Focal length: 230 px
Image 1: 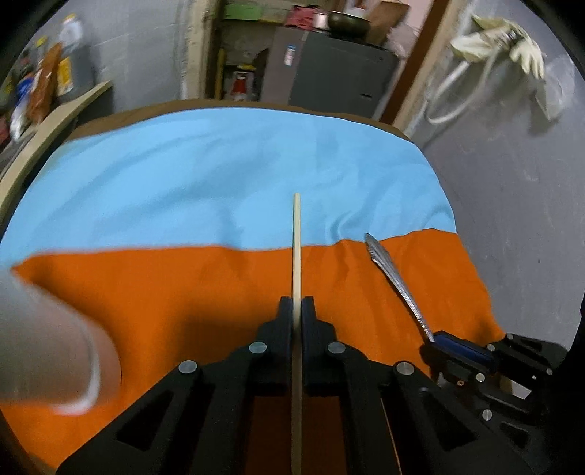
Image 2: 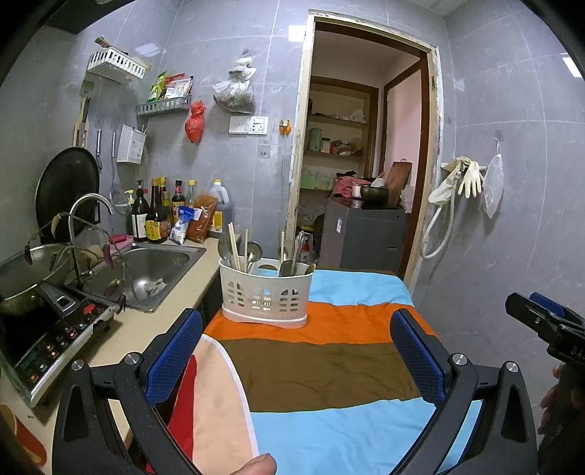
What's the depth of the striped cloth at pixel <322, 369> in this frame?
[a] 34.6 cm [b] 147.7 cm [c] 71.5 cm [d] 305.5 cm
[a] 34.6 cm
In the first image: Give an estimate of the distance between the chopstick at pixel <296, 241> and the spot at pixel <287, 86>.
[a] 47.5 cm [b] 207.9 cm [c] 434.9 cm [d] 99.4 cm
[d] 99.4 cm
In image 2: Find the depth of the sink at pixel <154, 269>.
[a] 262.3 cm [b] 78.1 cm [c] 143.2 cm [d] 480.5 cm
[b] 78.1 cm
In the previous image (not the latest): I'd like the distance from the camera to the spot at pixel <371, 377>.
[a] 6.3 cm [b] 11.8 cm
[a] 6.3 cm
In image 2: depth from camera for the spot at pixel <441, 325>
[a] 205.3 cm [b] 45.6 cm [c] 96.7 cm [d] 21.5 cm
[c] 96.7 cm
